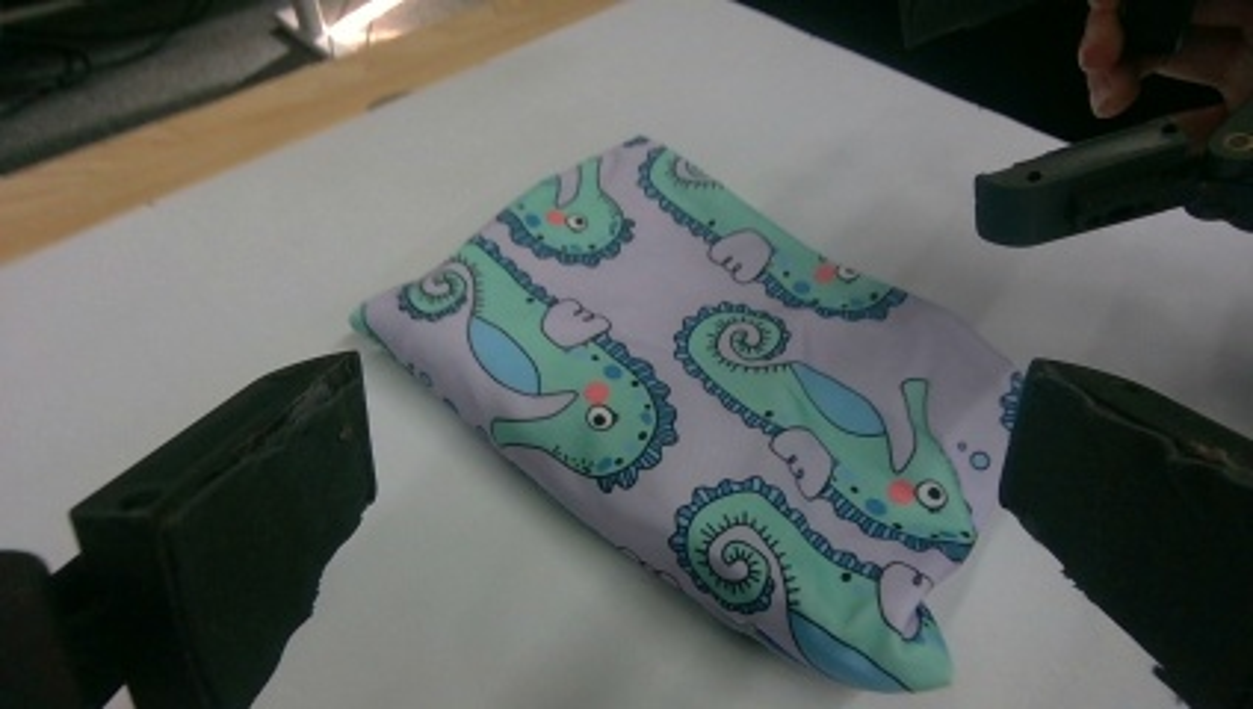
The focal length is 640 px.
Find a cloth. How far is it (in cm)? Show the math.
Position in the image: (695, 400)
Opposite edges: (461, 247), (974, 547)
Span in the image = √((974 - 461)² + (547 - 247)²) = 594 px
True span ≈ 20.1 cm
Depth = focal length × true span / span in the image = 640 × 20.1 / 594 = 21.7 cm
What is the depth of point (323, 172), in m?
0.318
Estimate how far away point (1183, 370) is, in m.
0.284
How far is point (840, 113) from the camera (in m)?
0.395
